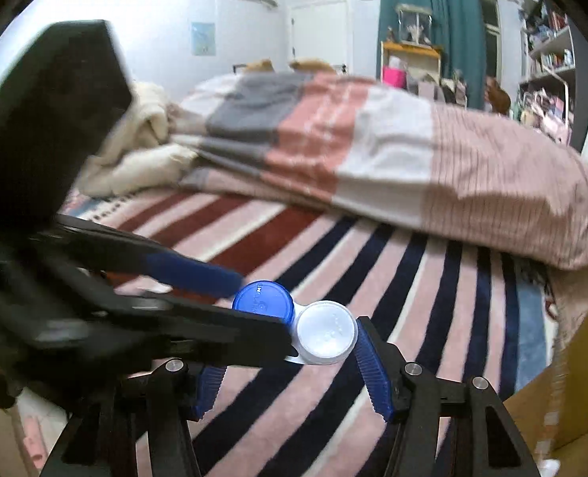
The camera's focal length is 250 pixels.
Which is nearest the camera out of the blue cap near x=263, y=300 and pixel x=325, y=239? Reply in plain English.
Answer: The blue cap near x=263, y=300 is the nearer one.
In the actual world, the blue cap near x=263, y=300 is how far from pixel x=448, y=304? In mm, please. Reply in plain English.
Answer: roughly 302 mm
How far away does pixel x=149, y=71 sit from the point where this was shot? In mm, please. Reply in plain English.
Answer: Maybe 1546 mm.
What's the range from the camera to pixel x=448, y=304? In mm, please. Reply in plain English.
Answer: Maybe 287 mm.
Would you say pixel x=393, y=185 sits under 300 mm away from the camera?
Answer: no
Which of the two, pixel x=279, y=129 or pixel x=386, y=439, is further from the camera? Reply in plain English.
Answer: Pixel x=279, y=129 is farther.
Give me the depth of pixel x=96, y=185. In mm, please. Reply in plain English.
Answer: Maybe 543 mm.
